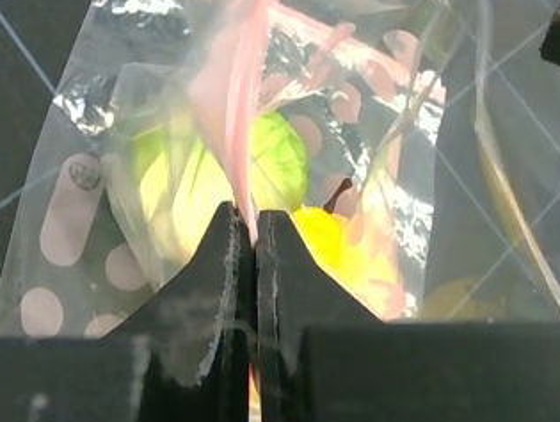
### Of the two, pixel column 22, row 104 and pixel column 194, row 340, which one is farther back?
pixel column 22, row 104

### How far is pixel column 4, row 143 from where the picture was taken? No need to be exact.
38 cm

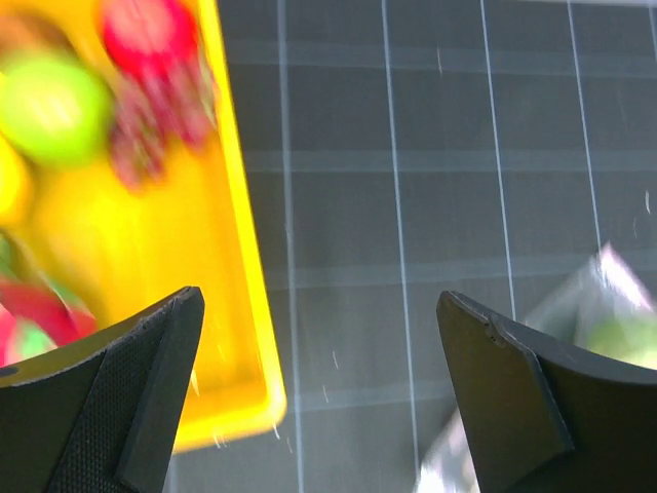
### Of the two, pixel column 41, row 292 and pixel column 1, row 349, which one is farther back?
pixel column 41, row 292

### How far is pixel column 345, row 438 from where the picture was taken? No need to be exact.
35 cm

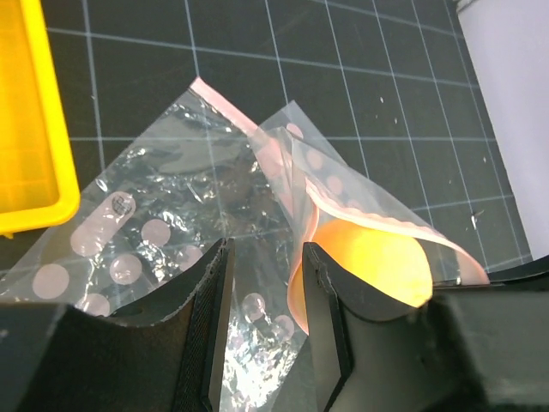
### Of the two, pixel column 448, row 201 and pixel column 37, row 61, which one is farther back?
pixel column 448, row 201

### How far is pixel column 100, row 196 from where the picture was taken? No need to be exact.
29 cm

